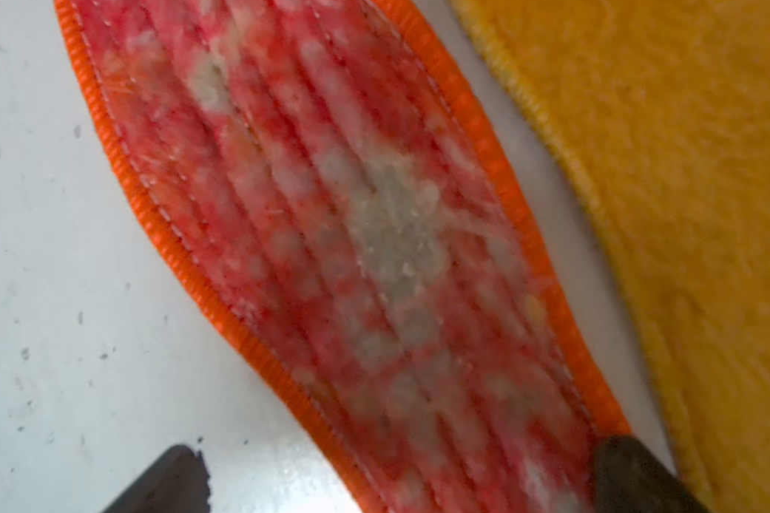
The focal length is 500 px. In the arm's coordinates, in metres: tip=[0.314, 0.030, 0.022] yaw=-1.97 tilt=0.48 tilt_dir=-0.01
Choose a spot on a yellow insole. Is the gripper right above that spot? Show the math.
Yellow insole: at (746, 141)
Going straight down, the gripper lands at: (399, 459)
Gap right in the image ≈ 0.060 m
Gap up in the image ≈ 0.060 m
Image right, in the arm's axes = (cos(yaw), sin(yaw)) = (cos(-1.97), sin(-1.97)) = (-0.389, -0.921)
Image up, in the arm's axes = (-sin(yaw), cos(yaw)) = (0.921, -0.389)
Move = gap right · image right + gap up · image up = 0.060 · (-0.389, -0.921) + 0.060 · (0.921, -0.389) = (0.032, -0.079) m
Goal = tip + move = (0.314, 0.030) + (0.032, -0.079) = (0.346, -0.049) m
Distance to move = √(0.032² + (-0.079)²) = 0.085 m
Lined up (within 0.02 m)? 0.085 ≥ 0.02, so no
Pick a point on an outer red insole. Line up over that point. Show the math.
Outer red insole: at (324, 219)
Going straight down, the gripper lands at: (399, 459)
Gap right in the image ≈ -0.015 m
Gap up in the image ≈ 0.046 m
Image right, in the arm's axes = (cos(yaw), sin(yaw)) = (cos(-1.97), sin(-1.97)) = (-0.389, -0.921)
Image up, in the arm's axes = (-sin(yaw), cos(yaw)) = (0.921, -0.389)
Move = gap right · image right + gap up · image up = -0.015 · (-0.389, -0.921) + 0.046 · (0.921, -0.389) = (0.048, -0.004) m
Goal = tip + move = (0.314, 0.030) + (0.048, -0.004) = (0.362, 0.026) m
Distance to move = √(0.048² + (-0.004)²) = 0.048 m
Lined up before the move (within 0.02 m)? 0.048 ≥ 0.02, so no
